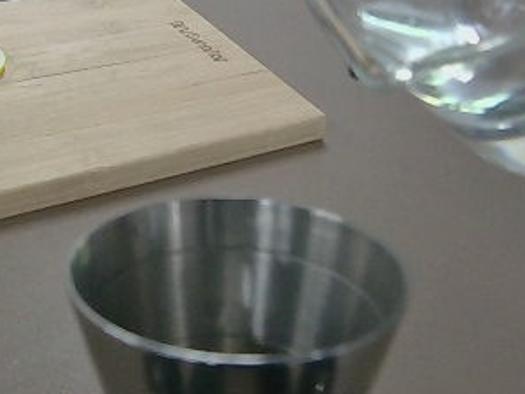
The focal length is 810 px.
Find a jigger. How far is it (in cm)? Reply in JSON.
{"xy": [237, 317], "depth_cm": 13.1}
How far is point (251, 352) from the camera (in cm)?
13.0
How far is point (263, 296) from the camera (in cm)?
13.0
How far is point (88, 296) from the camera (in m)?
0.119
